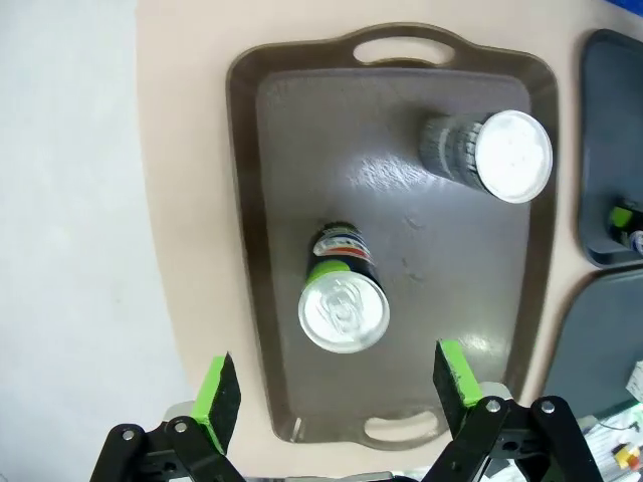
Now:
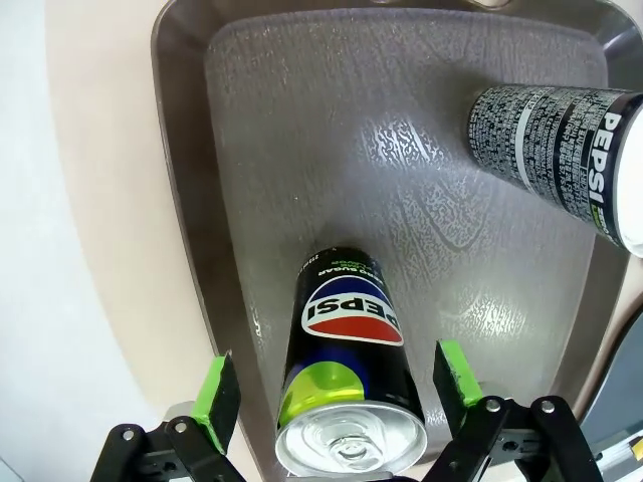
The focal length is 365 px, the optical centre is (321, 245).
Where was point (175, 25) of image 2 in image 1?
[241, 72]
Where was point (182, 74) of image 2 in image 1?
[242, 104]
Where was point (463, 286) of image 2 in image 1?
[423, 254]
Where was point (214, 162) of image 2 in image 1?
[258, 162]
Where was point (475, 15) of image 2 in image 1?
[428, 71]
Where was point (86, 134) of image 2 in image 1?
[168, 137]
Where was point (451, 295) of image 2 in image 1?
[414, 261]
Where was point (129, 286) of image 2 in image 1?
[185, 248]
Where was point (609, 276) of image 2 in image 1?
[539, 253]
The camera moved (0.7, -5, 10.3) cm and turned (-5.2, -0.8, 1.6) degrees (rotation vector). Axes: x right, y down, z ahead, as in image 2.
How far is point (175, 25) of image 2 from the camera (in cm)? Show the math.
In image 1: (241, 72)
Lens distortion: too large to triangulate
Estimated depth ≈ 14.4 cm
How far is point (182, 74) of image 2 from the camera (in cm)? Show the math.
In image 1: (242, 104)
Lens distortion: too large to triangulate
Estimated depth ≈ 15.8 cm
